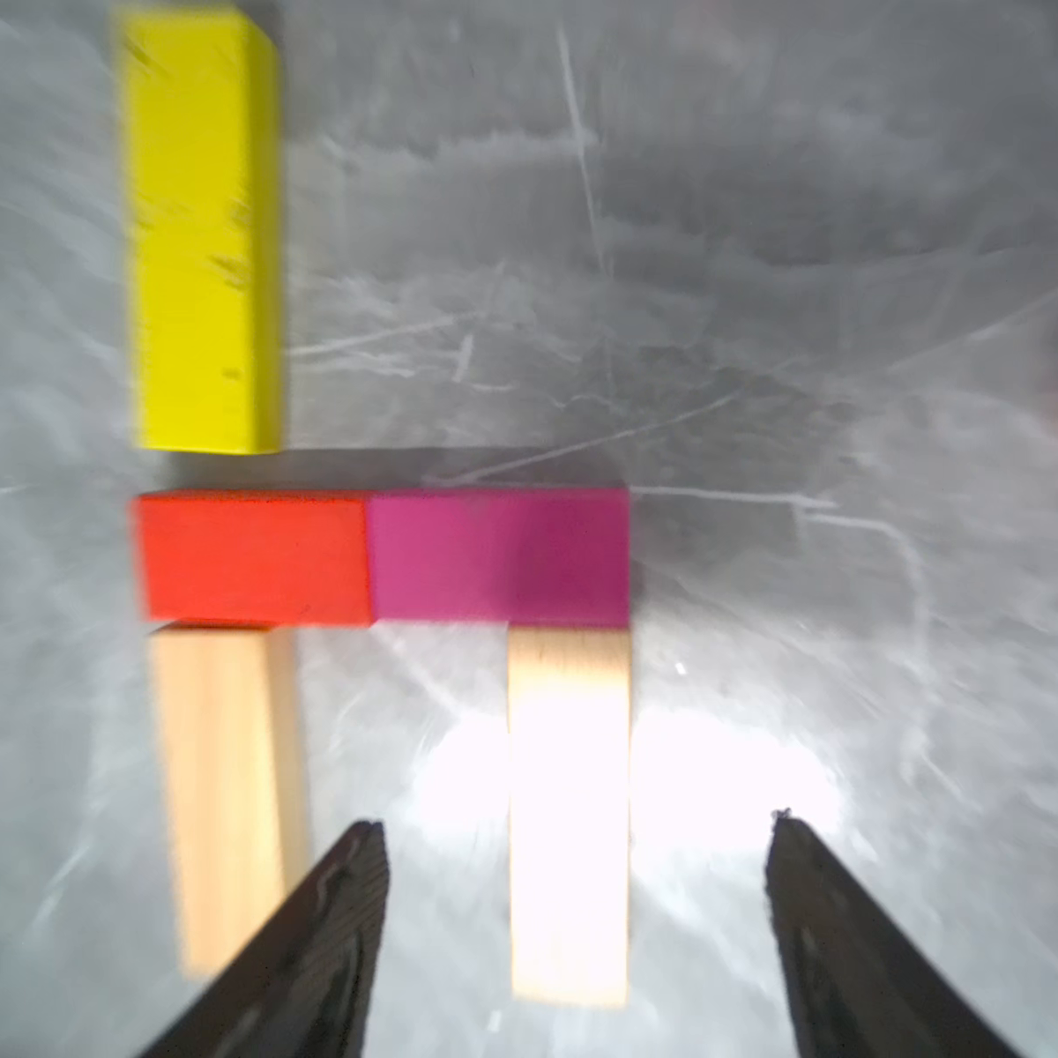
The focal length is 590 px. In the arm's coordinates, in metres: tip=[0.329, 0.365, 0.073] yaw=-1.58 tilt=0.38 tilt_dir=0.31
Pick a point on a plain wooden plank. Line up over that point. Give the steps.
Plain wooden plank: pixel (571, 666)
Where the gripper would land: (578, 727)
Gap right in the image ≈ -0.002 m
Gap up in the image ≈ 0.014 m
Image right, in the arm's axes = (cos(yaw), sin(yaw)) = (cos(-1.58), sin(-1.58)) = (-0.009, -1.000)
Image up, in the arm's axes = (-sin(yaw), cos(yaw)) = (1.000, -0.009)
Move = gap right * image right + gap up * image up = -0.002 * (-0.009, -1.000) + 0.014 * (1.000, -0.009) = (0.014, 0.002) m
Goal = tip + move = (0.329, 0.365) + (0.014, 0.002) = (0.343, 0.367) m
Length of the move = sqrt(0.014^2 + 0.002^2) = 0.014 m
Lined up before moving (within 0.02 m)? 0.014 < 0.02, so yes
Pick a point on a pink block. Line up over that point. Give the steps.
Pink block: pixel (518, 556)
Where the gripper would land: (578, 727)
Gap right in the image ≈ -0.014 m
Gap up in the image ≈ 0.038 m
Image right, in the arm's axes = (cos(yaw), sin(yaw)) = (cos(-1.58), sin(-1.58)) = (-0.009, -1.000)
Image up, in the arm's axes = (-sin(yaw), cos(yaw)) = (1.000, -0.009)
Move = gap right * image right + gap up * image up = -0.014 * (-0.009, -1.000) + 0.038 * (1.000, -0.009) = (0.038, 0.014) m
Goal = tip + move = (0.329, 0.365) + (0.038, 0.014) = (0.367, 0.379) m
Length of the move = sqrt(0.038^2 + 0.014^2) = 0.040 m
Lined up before moving (within 0.02 m)? 0.040 >= 0.02, so no
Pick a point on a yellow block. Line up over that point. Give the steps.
Yellow block: pixel (201, 68)
Where the gripper would land: (578, 727)
Gap right in the image ≈ -0.083 m
Gap up in the image ≈ 0.136 m
Image right, in the arm's axes = (cos(yaw), sin(yaw)) = (cos(-1.58), sin(-1.58)) = (-0.009, -1.000)
Image up, in the arm's axes = (-sin(yaw), cos(yaw)) = (1.000, -0.009)
Move = gap right * image right + gap up * image up = -0.083 * (-0.009, -1.000) + 0.136 * (1.000, -0.009) = (0.137, 0.082) m
Goal = tip + move = (0.329, 0.365) + (0.137, 0.082) = (0.466, 0.447) m
Length of the move = sqrt(0.137^2 + 0.082^2) = 0.160 m
Lined up before moving (within 0.02 m)? 0.160 >= 0.02, so no
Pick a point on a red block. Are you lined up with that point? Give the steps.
Red block: pixel (242, 556)
Where the gripper would land: (578, 727)
Gap right in the image ≈ -0.080 m
Gap up in the image ≈ 0.036 m
Image right, in the arm's axes = (cos(yaw), sin(yaw)) = (cos(-1.58), sin(-1.58)) = (-0.009, -1.000)
Image up, in the arm's axes = (-sin(yaw), cos(yaw)) = (1.000, -0.009)
Move = gap right * image right + gap up * image up = -0.080 * (-0.009, -1.000) + 0.036 * (1.000, -0.009) = (0.037, 0.080) m
Goal = tip + move = (0.329, 0.365) + (0.037, 0.080) = (0.366, 0.445) m
Length of the move = sqrt(0.037^2 + 0.080^2) = 0.088 m
Lined up (within 0.02 m)? 0.088 >= 0.02, so no
